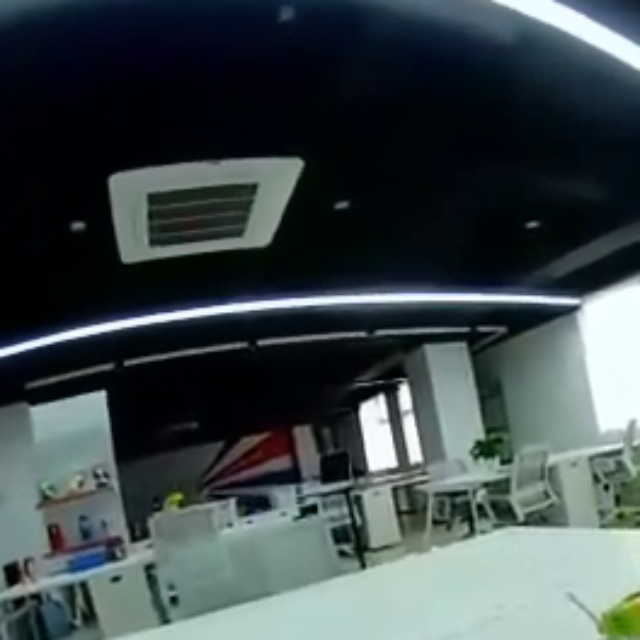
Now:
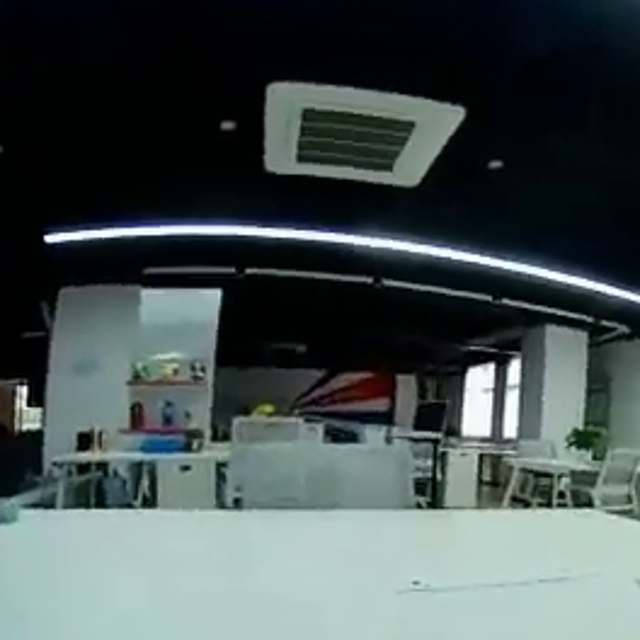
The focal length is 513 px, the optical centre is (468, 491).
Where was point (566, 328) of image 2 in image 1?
[444, 343]
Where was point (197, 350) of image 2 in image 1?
[96, 456]
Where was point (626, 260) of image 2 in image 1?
[488, 265]
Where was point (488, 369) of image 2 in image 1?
[379, 401]
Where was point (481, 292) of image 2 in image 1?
[354, 329]
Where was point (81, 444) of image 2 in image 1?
[10, 579]
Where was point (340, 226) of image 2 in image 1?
[205, 299]
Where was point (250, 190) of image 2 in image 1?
[111, 284]
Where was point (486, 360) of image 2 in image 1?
[374, 392]
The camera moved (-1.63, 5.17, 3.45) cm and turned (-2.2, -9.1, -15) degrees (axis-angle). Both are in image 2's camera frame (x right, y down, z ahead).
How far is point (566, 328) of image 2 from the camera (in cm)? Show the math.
Match in image 1: (444, 343)
Lens distortion: too large to triangulate
Estimated depth: about 603.8 cm
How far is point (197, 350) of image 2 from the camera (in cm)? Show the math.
Match in image 1: (96, 456)
Lens distortion: too large to triangulate
Estimated depth: about 361.0 cm
